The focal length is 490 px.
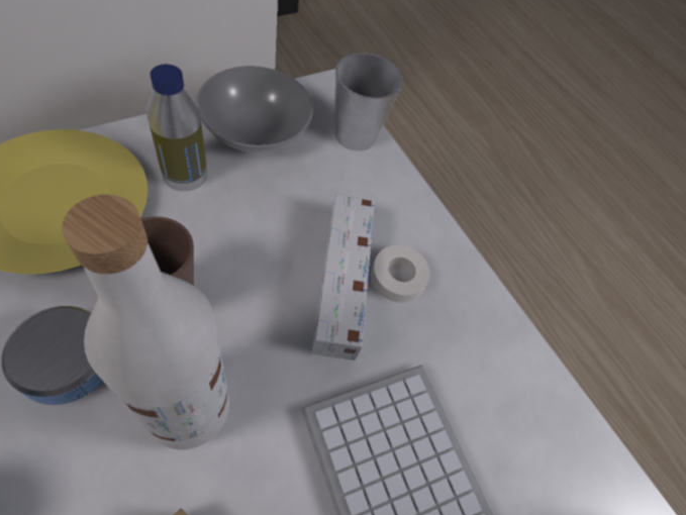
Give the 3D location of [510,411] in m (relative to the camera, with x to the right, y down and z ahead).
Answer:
(0.172, 0.158, 0.504)

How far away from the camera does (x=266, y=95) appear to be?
2.185 feet

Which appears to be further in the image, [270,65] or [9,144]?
[270,65]

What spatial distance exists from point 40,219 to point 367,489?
436 mm

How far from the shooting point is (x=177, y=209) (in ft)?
1.870

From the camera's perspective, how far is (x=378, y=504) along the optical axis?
426mm

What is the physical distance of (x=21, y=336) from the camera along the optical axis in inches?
17.20

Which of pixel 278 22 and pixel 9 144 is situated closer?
pixel 9 144

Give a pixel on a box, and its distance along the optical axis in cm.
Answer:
[345,280], 50.9 cm

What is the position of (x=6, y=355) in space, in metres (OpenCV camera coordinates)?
(-0.290, 0.085, 0.427)

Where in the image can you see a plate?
(35, 197)

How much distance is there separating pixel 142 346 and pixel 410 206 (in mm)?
424

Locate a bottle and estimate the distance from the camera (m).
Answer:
(176,130), 0.502 m

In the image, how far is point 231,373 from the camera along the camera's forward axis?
483 mm

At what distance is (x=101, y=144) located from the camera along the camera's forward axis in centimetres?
58.4

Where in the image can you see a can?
[51, 356]

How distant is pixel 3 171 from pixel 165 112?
0.710 ft

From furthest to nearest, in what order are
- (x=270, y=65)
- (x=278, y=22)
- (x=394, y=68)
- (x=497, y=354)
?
(x=278, y=22) → (x=270, y=65) → (x=394, y=68) → (x=497, y=354)

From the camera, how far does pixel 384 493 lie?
43.1cm

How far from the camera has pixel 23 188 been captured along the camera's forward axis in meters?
0.550

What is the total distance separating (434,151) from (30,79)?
1.252 metres
